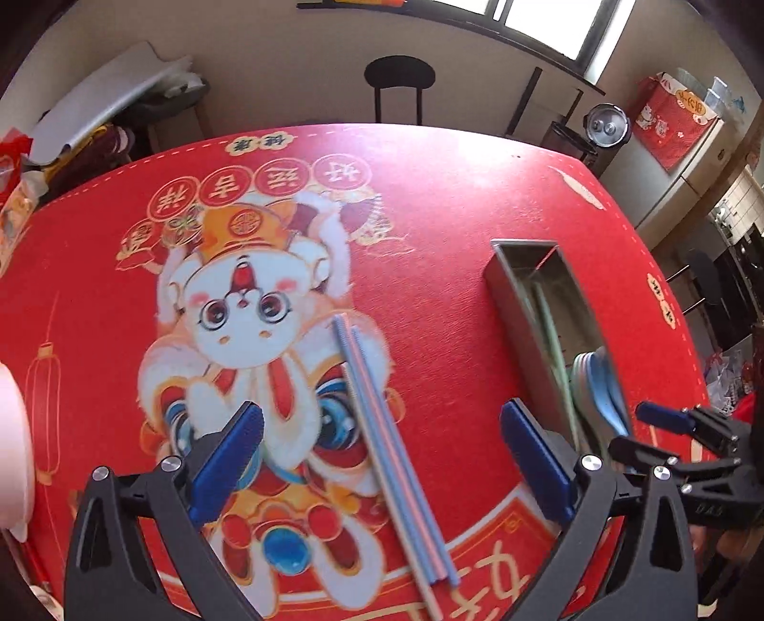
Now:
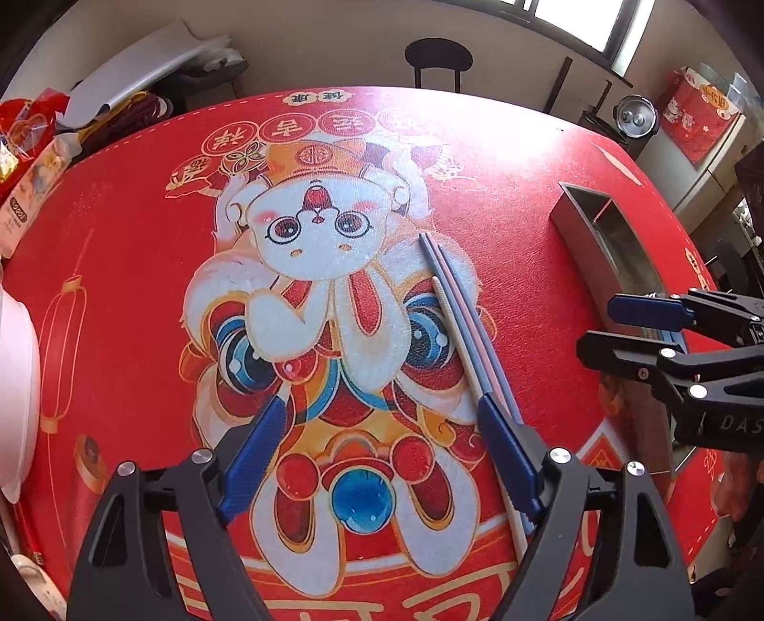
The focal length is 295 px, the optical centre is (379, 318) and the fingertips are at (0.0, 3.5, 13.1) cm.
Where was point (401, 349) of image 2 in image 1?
[312, 433]
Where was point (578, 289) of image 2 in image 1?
[502, 356]
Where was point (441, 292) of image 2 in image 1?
[350, 378]
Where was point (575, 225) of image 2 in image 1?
[504, 288]
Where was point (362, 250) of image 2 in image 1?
[281, 336]
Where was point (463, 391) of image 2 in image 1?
[367, 468]
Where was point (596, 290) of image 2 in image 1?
[521, 356]
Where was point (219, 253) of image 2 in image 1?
[161, 337]
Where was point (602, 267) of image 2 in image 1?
[527, 337]
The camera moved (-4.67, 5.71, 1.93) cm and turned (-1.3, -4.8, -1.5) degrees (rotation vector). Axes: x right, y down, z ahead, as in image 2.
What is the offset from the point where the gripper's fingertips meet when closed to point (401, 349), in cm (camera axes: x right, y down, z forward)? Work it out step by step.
Same point in image 1: (312, 433)
Lens distortion: too large to triangulate
Depth ≈ 18.1 cm
Right of the camera = (x - centre x) · depth / focal length = (401 - 379) · 18.1 / 295 = 1.3 cm
Down from the camera = (y - centre y) · depth / focal length = (349 - 318) · 18.1 / 295 = 1.9 cm
Offset = (right, down, depth) - fingertips = (1.3, 1.9, 18.1) - (0.0, 3.5, 13.1) = (1.3, -1.6, 5.0) cm
Between the fingers? no
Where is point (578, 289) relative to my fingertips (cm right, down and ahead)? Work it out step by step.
Same point in image 1: (502, 356)
Lens distortion: too large to triangulate
Depth ≈ 22.0 cm
Right of the camera ≈ 17.8 cm
Down from the camera ≈ -2.6 cm
Offset = (right, down, depth) - fingertips = (17.8, -2.6, 22.0) - (0.0, 3.5, 13.1) = (17.8, -6.1, 8.9) cm
Between the fingers? no
